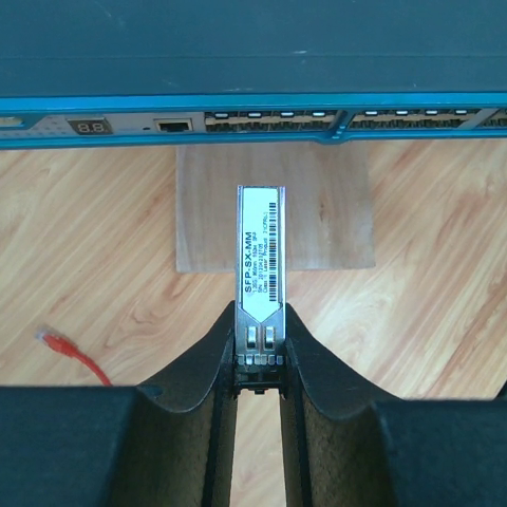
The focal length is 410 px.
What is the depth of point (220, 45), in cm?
16.2
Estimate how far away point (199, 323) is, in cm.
44.6
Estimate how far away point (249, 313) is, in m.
0.106
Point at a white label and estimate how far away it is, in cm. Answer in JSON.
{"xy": [261, 280], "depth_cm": 10.5}
